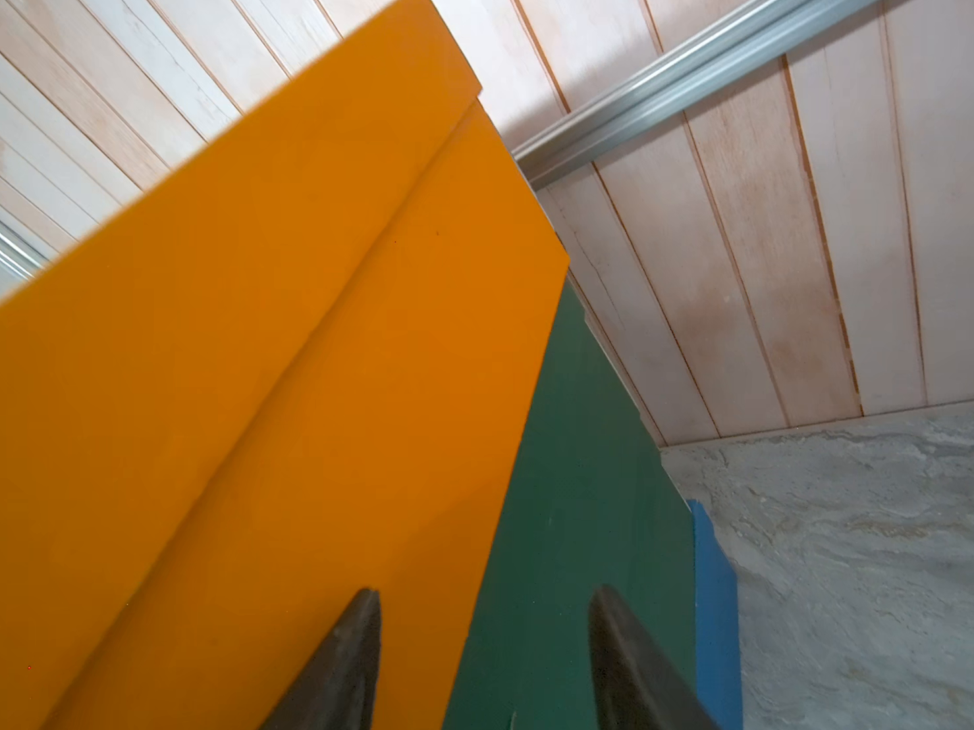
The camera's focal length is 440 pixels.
For the fingers to line up with the orange box at 222,417, the hand should shift 1.9 inches left.
I need to move sideways to line up with the green box at 579,521, and the move is 1.6 inches right.
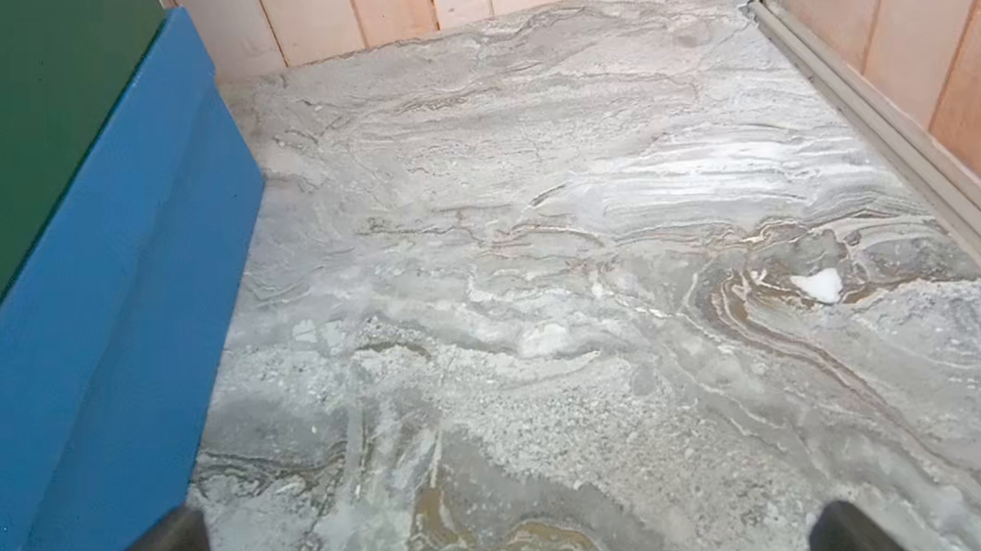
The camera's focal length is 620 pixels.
For the fingers to line up with the blue box at 45,358, the hand should shift 6.3 inches left.
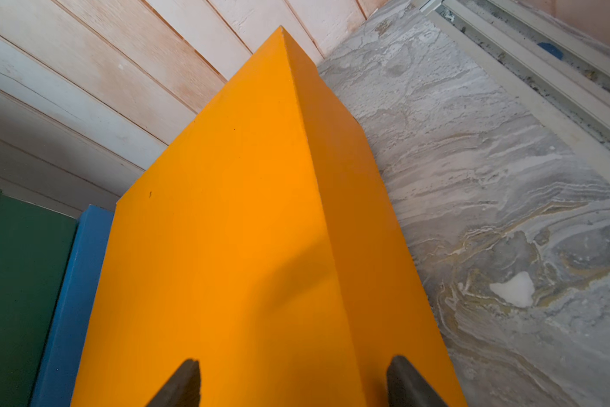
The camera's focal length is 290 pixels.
For the fingers to line up with the blue shoebox at 76,313, the hand should shift 9.2 inches left.
